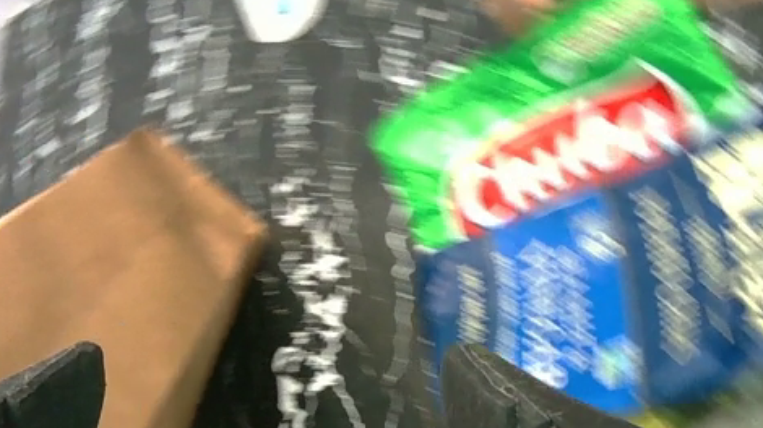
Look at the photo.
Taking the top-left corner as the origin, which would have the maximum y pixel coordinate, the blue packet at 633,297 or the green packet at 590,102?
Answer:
the blue packet
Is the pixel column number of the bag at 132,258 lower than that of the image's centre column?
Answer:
yes
